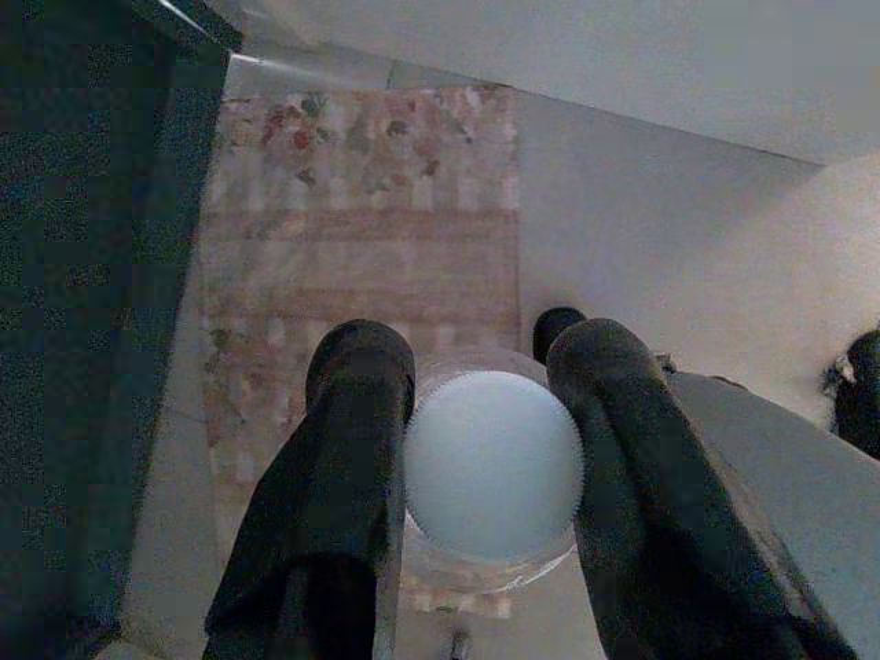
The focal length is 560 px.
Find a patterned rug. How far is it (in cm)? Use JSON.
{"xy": [355, 205], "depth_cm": 63.7}
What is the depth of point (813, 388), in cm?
59.5
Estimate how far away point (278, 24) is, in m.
0.570
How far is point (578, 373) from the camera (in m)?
0.085
